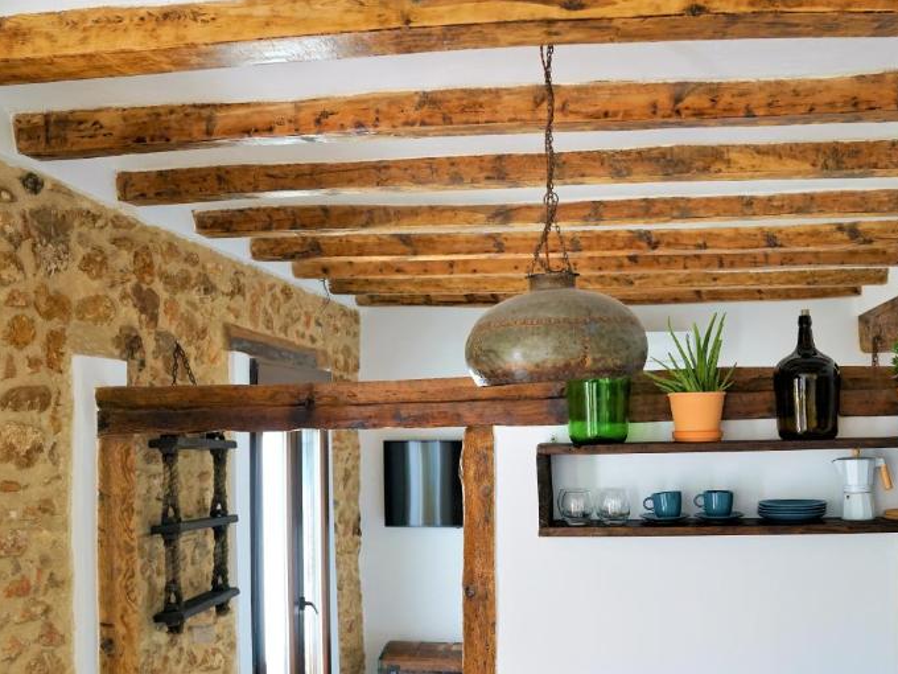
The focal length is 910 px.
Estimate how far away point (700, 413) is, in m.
2.449
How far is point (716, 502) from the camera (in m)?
2.473
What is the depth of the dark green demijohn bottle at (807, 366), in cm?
239.8
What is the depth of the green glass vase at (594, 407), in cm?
248.4
